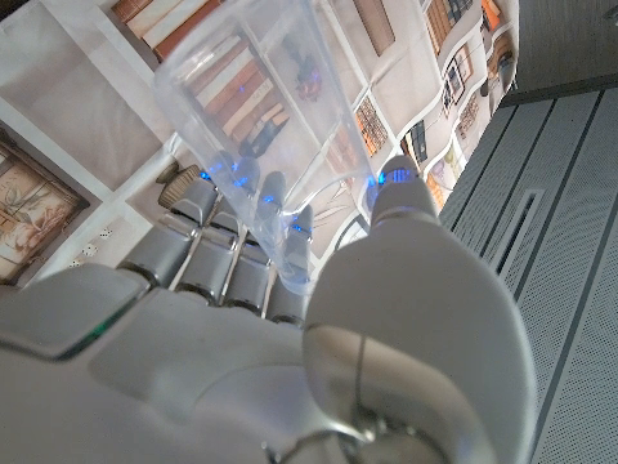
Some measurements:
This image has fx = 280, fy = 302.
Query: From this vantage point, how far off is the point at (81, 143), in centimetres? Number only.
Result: 35.1
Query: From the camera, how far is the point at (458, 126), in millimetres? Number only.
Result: 892
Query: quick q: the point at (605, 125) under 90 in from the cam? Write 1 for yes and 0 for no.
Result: 1
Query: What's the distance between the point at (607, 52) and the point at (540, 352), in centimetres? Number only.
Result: 154.7
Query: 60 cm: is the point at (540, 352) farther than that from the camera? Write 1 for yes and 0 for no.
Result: 1
